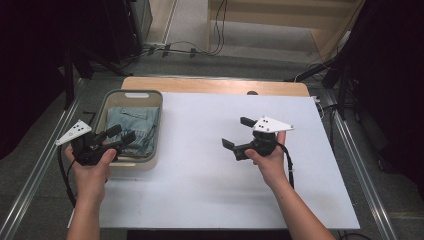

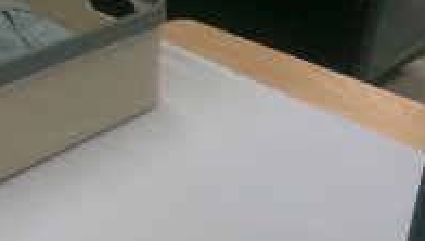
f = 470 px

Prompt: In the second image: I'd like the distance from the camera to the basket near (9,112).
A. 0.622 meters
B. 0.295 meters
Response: B. 0.295 meters

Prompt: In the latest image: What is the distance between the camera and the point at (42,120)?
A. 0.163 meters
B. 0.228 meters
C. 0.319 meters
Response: C. 0.319 meters

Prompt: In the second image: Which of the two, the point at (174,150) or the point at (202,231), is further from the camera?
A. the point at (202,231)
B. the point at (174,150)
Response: B. the point at (174,150)

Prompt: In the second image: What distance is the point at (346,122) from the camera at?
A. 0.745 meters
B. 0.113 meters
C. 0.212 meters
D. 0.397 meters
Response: D. 0.397 meters

